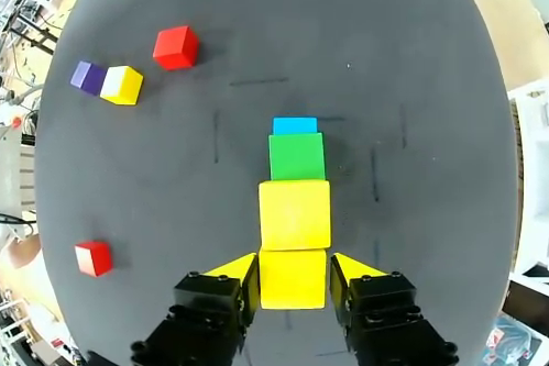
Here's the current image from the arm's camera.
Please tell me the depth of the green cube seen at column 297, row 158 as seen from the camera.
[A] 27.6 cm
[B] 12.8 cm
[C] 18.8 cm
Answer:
B
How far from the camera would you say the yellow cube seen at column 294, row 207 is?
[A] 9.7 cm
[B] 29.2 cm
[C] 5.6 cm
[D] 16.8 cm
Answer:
A
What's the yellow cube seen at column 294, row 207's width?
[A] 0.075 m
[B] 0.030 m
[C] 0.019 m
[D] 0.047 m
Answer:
B
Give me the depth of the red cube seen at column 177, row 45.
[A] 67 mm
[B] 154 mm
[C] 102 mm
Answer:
B
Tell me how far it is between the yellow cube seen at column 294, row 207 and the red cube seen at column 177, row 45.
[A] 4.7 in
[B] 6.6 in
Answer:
B
